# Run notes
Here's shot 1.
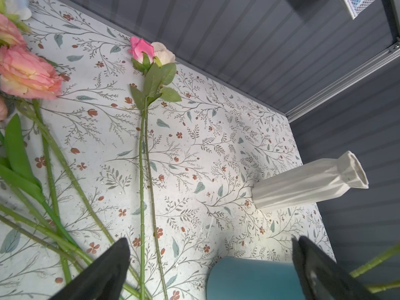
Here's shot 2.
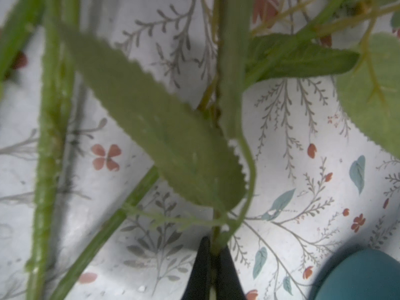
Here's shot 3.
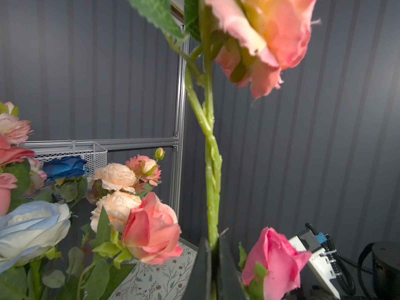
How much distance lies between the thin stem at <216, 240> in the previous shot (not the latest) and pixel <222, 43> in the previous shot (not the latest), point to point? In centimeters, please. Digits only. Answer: 9.1
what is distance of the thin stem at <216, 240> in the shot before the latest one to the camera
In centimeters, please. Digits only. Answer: 8.9
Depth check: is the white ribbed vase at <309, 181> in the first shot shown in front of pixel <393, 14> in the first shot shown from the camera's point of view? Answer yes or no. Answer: yes
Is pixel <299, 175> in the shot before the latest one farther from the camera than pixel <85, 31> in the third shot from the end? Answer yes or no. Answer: no
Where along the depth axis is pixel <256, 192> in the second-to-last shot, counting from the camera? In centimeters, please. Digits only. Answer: 10.0
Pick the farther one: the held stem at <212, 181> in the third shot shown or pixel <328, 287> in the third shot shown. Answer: pixel <328, 287> in the third shot shown
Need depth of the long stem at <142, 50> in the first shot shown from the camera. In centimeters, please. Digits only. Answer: 37.1
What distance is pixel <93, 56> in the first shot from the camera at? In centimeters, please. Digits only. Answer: 36.5
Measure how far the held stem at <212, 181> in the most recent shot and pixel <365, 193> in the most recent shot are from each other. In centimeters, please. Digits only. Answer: 61.6
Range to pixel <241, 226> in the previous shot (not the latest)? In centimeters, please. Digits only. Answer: 10.2
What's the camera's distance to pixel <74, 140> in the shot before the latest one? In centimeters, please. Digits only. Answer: 7.0
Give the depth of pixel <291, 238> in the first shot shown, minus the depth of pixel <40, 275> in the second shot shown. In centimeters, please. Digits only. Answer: 40.7
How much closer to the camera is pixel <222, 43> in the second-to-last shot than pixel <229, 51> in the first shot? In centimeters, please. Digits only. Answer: 46.8
